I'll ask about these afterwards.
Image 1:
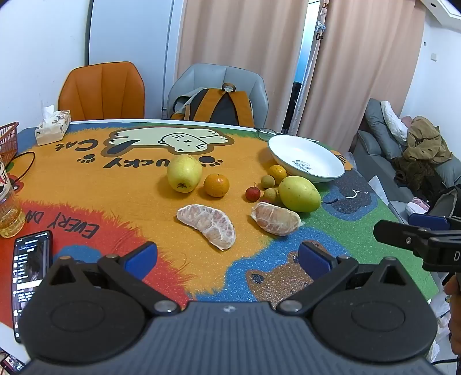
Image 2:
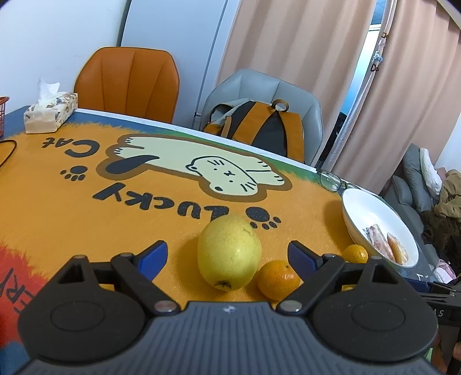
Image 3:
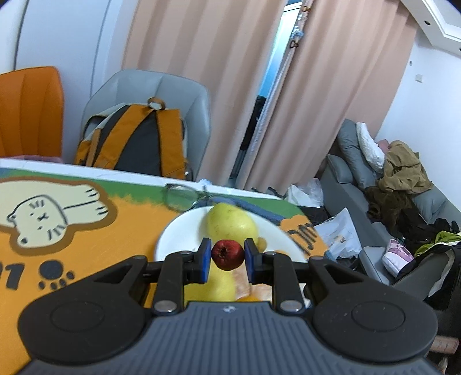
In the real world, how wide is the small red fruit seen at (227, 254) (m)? roughly 0.020 m
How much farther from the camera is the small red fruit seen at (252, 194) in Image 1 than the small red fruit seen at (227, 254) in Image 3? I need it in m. 0.247 m
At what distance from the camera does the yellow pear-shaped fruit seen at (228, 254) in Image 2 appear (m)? roughly 0.170 m
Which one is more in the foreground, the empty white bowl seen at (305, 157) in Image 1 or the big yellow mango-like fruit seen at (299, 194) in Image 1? the big yellow mango-like fruit
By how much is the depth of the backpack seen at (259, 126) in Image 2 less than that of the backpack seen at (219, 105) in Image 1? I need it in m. 0.163 m
